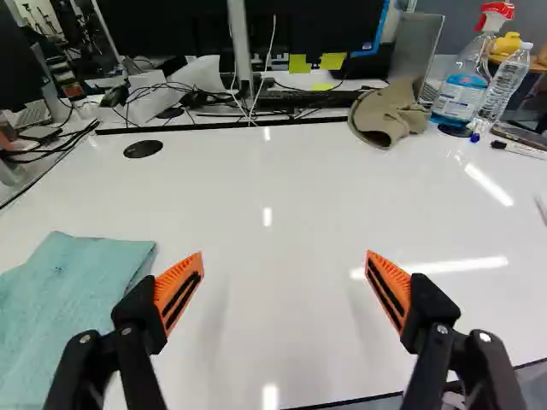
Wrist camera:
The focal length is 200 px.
**Question:** depth check: the spot at (x=183, y=46) vs the spot at (x=355, y=298), which is farther
Tell me briefly.
**Answer:** I think the spot at (x=183, y=46).

**Question:** Is the spot at (x=164, y=109) more in the foreground than the spot at (x=297, y=175)? (Y/N)
**Answer:** N

**Question:** How far does the camera sit from the spot at (x=58, y=265)? Tell me briefly.
**Answer:** 231 mm from the camera.

